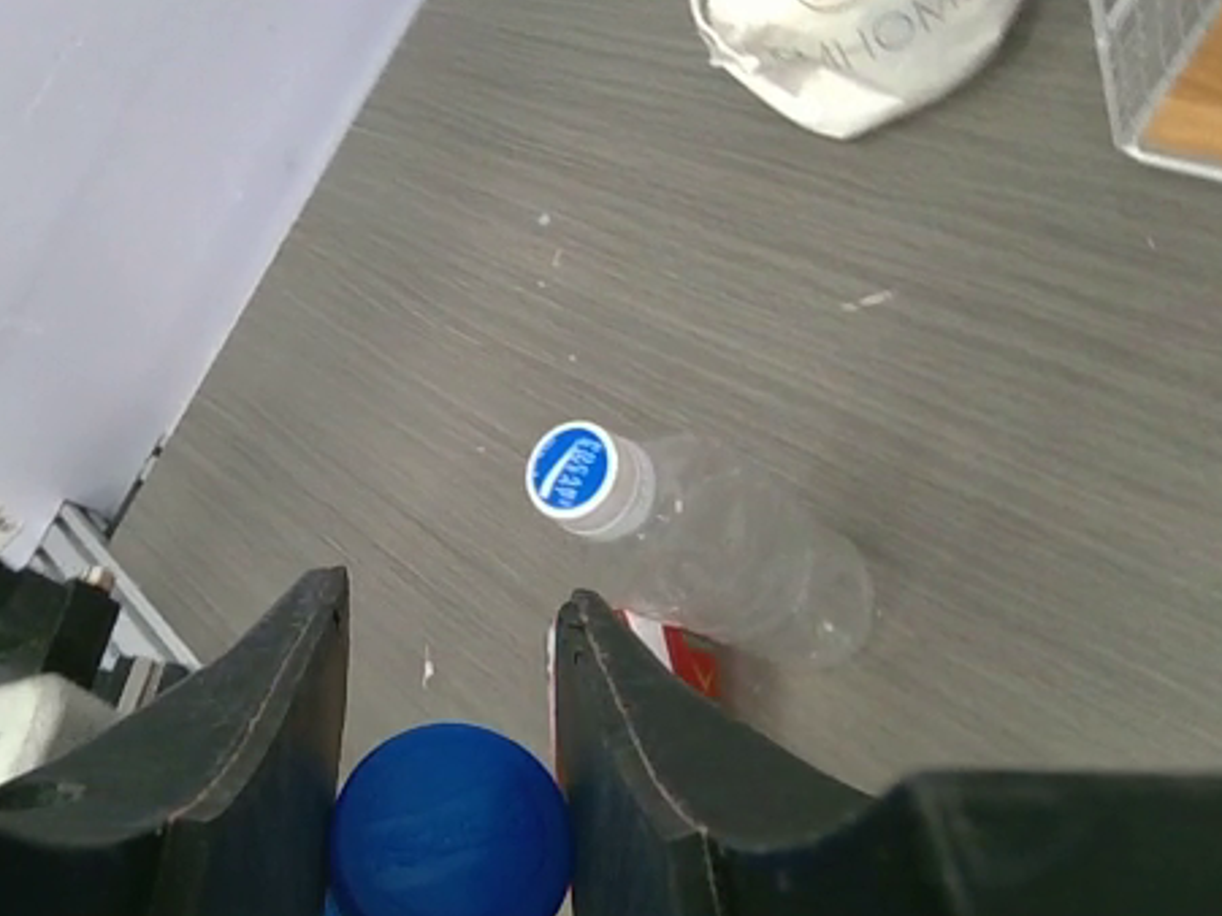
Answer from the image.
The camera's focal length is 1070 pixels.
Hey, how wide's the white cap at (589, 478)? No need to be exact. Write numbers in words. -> Thirty-eight millimetres
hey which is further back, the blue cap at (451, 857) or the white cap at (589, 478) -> The white cap
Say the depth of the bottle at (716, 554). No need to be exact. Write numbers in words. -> Three hundred twenty-nine millimetres
